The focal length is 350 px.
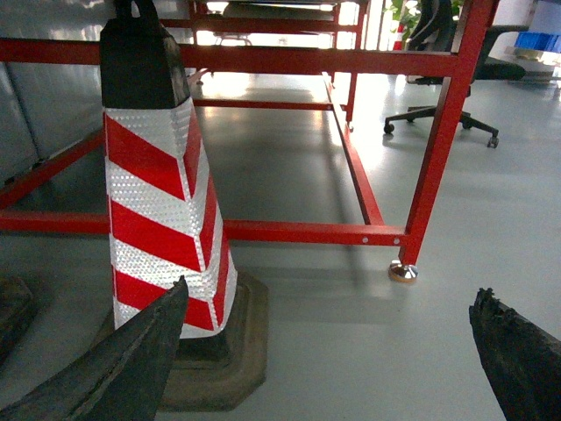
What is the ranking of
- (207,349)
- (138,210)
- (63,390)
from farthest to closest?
(207,349)
(138,210)
(63,390)

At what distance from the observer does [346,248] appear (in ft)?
3.541

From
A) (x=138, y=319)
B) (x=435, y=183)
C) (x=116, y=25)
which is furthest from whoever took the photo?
(x=435, y=183)

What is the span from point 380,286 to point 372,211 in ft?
0.683

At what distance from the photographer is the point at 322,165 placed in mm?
1655

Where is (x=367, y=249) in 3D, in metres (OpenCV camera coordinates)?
(0.247, 0.094, 1.081)

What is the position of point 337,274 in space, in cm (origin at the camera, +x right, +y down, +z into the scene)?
(13.8, 15.4, 98.1)

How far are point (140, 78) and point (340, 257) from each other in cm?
73.8

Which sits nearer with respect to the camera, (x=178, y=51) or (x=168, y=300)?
(x=168, y=300)

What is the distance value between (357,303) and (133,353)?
86.0cm

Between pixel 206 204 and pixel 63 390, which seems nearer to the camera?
pixel 63 390

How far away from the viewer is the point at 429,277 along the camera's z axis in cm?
97.5

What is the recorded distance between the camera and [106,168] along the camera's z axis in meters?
0.525

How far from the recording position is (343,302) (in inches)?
35.10

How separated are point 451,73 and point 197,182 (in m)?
0.525

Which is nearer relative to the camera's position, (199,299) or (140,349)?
(140,349)

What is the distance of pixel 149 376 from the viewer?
0.080 metres

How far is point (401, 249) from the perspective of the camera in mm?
948

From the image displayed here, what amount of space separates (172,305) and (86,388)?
32mm

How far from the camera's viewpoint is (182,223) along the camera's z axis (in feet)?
1.828

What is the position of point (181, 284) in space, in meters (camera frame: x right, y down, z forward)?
(-0.032, 0.020, 0.106)

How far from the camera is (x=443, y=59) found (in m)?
0.663

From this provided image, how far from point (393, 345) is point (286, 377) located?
0.254 m
